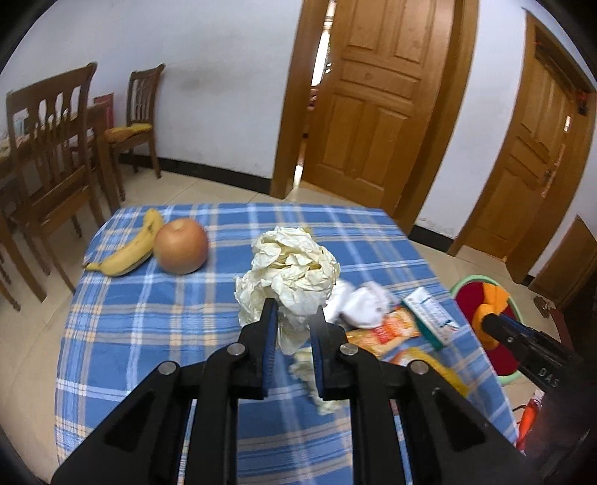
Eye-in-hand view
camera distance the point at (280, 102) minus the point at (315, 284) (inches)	40.7
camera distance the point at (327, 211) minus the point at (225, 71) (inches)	-24.6
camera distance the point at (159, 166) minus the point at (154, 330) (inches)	51.5
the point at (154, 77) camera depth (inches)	40.5
